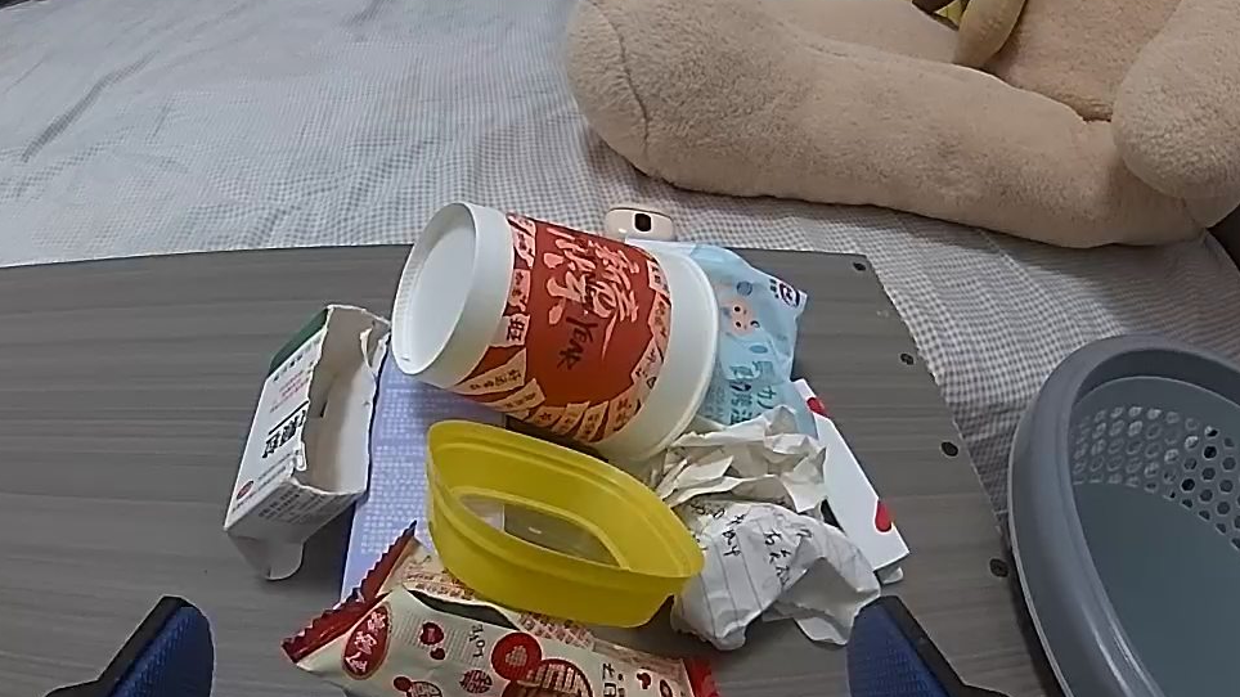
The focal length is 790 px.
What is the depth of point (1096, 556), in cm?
36.6
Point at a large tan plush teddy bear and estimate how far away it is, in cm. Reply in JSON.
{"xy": [1158, 71], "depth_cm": 39.3}
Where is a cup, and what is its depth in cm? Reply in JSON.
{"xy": [587, 337], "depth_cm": 21.6}
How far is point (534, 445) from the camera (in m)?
0.229
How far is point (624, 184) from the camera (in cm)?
62.7
